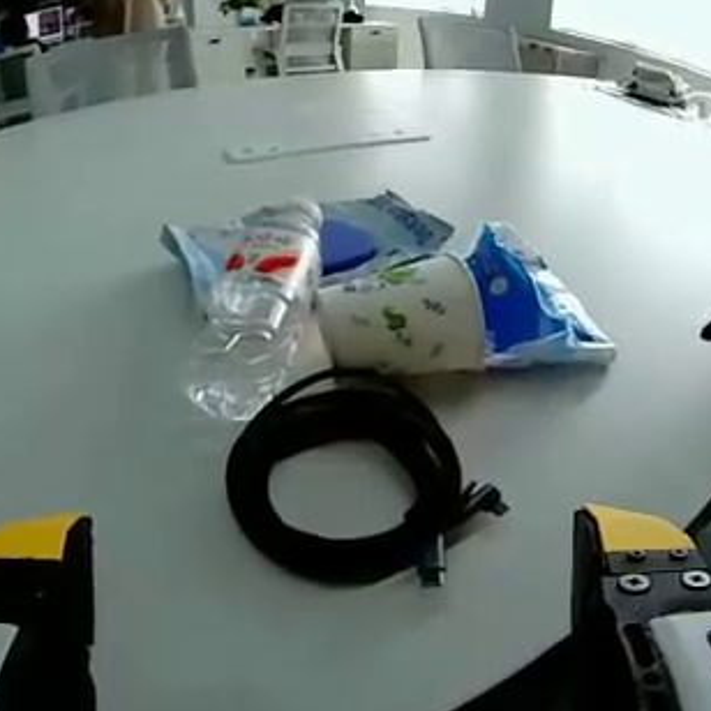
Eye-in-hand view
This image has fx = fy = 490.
in the image, relative to the paper cup at (407, 319), is the bottle at (259, 308) left or right?
Answer:
Left.
Hey, can you tell me if the paper cup at (407, 319) is wider than 3 cm? Yes or no?
Answer:
Yes.
